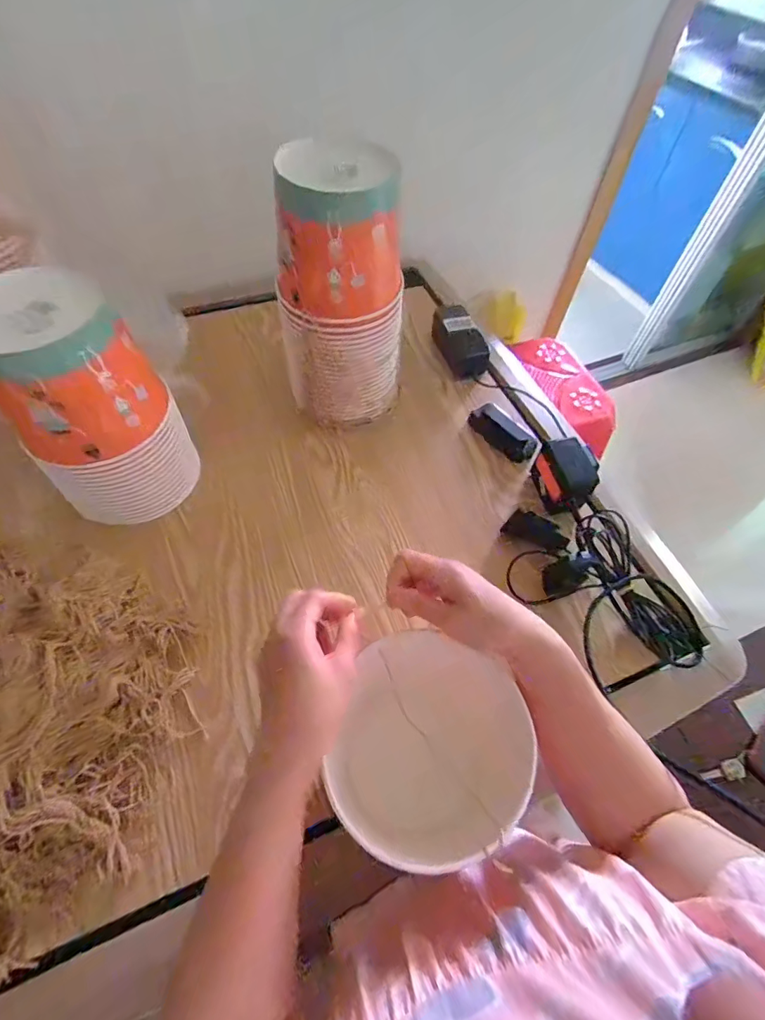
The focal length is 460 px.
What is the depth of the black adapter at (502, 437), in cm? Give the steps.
Endpoints: (473, 410), (531, 459)
True size ≈ 11.4 cm
Apparent size = √((531 − 473)² + (459 − 410)²) = 76 px
Distance from the camera = focal length × true size ÷ apparent size = 460 × 11.4 ÷ 76 = 69.0 cm
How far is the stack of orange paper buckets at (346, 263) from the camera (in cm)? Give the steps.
Endpoints: (333, 138), (342, 425)
True size ≈ 36.9 cm
Apparent size = √((342 − 333)² + (425 − 138)²) = 287 px
Distance from the camera = focal length × true size ÷ apparent size = 460 × 36.9 ÷ 287 = 59.1 cm
